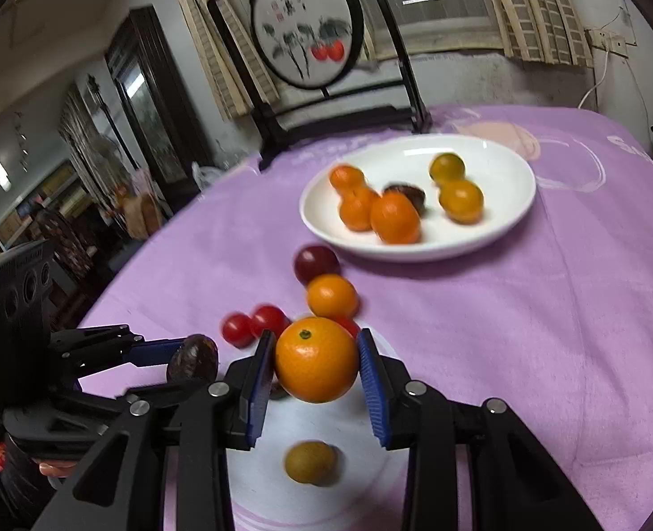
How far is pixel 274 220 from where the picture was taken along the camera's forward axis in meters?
0.363

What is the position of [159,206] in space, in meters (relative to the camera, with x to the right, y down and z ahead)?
(-1.184, -0.424, 1.659)

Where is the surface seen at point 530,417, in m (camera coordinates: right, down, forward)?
(0.112, 0.082, 0.101)

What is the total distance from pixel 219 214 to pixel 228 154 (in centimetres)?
127.4

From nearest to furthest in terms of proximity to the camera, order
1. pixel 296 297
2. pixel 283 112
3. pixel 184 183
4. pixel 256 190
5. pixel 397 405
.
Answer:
pixel 397 405 → pixel 296 297 → pixel 256 190 → pixel 283 112 → pixel 184 183

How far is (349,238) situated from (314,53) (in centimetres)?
39.4

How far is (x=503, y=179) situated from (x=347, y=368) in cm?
27.2

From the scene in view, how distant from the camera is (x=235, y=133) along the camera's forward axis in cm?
139.3

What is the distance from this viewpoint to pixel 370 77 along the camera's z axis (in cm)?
91.0

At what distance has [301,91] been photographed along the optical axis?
3.521 feet

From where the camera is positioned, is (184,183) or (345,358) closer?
(345,358)

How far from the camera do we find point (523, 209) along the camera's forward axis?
170 mm

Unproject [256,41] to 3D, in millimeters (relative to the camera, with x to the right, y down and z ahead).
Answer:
(-153, -506, 451)

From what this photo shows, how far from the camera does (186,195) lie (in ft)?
5.248

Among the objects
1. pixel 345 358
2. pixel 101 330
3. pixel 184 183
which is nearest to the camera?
pixel 345 358

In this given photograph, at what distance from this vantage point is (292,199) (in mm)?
390

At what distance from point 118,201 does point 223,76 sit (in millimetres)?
2155

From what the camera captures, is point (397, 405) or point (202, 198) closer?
point (397, 405)

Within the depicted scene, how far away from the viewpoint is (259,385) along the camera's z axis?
83 mm

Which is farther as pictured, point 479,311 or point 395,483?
point 479,311

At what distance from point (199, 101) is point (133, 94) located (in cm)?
51.4

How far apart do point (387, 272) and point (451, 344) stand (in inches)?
3.36

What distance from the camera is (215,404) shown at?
0.068m
